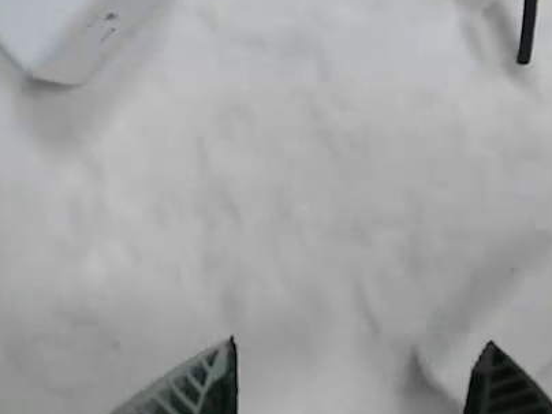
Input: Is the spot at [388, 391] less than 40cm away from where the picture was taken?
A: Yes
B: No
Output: A
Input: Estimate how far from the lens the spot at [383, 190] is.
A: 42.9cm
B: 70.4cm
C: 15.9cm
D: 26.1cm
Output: C
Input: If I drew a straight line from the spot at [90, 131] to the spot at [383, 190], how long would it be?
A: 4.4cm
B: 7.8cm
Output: B
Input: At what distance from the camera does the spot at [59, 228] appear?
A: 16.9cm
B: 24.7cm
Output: A
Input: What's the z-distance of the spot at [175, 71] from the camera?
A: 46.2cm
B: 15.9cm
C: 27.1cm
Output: B
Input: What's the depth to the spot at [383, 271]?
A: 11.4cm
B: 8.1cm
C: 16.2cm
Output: C
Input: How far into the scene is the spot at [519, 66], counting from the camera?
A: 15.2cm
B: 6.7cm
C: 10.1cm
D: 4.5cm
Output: A
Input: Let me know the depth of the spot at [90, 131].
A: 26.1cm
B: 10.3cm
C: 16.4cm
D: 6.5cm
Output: C
